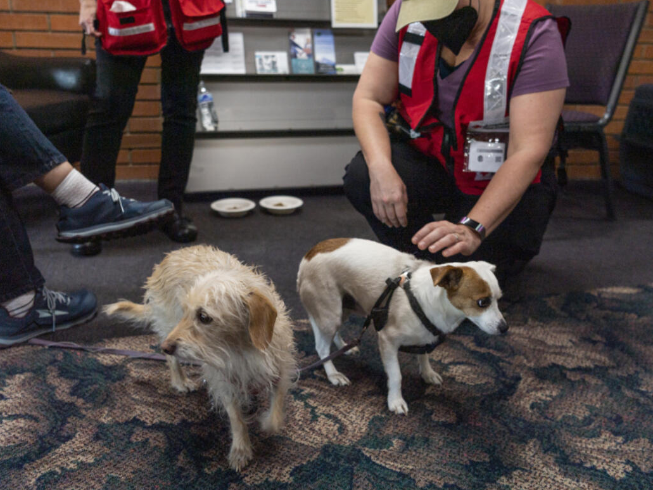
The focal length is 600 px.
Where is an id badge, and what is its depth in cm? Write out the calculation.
Position in the image: (485, 148)
Edge pixels: (475, 172), (496, 124)
Span in the image = √((496 - 475)² + (172 - 124)²) = 52 px
Physical span ≈ 12.1 cm
Distance = focal length × physical span / span in the image = 600 × 12.1 / 52 = 139.6 cm
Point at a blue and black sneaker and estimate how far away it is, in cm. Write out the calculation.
Position in the image: (110, 217)
Edge pixels: (57, 224), (172, 209)
Span in the image = √((172 - 57)² + (224 - 209)²) = 116 px
Physical span ≈ 29.5 cm
Distance = focal length × physical span / span in the image = 600 × 29.5 / 116 = 152.6 cm
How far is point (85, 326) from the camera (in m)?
1.545
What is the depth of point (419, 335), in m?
1.184
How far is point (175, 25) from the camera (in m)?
1.829
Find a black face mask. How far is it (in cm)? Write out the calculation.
Position in the image: (454, 26)
Edge pixels: (437, 40), (474, 9)
Span in the image = √((474 - 437)² + (40 - 9)²) = 48 px
Physical span ≈ 10.6 cm
Distance = focal length × physical span / span in the image = 600 × 10.6 / 48 = 132.5 cm
